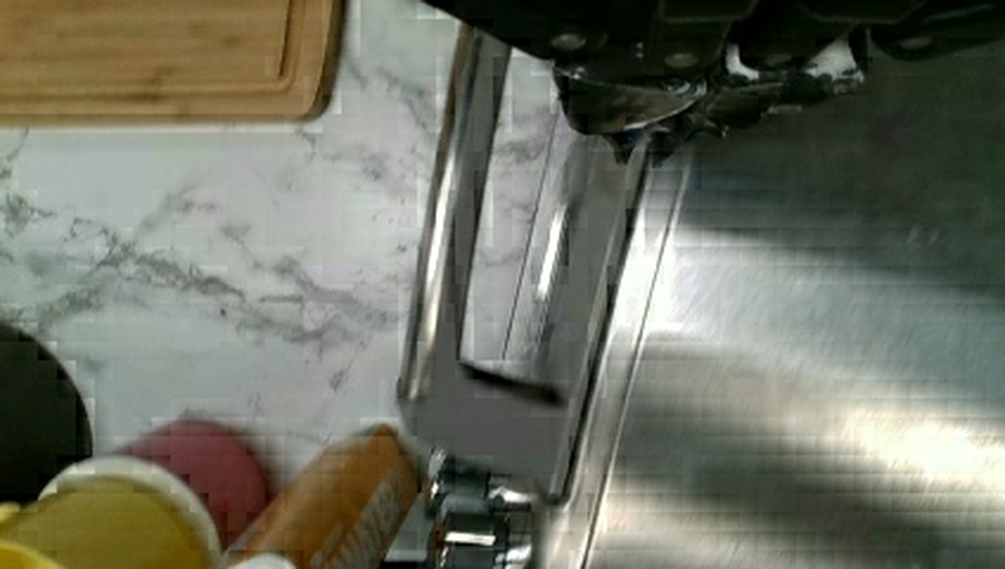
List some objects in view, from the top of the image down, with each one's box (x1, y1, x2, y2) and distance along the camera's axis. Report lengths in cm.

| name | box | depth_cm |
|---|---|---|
| wooden cutting board | [0, 0, 344, 126] | 42.6 |
| black round object | [0, 325, 92, 505] | 46.2 |
| red round container | [119, 420, 268, 548] | 43.1 |
| orange bottle | [228, 427, 420, 569] | 36.8 |
| yellow container | [0, 458, 220, 569] | 35.2 |

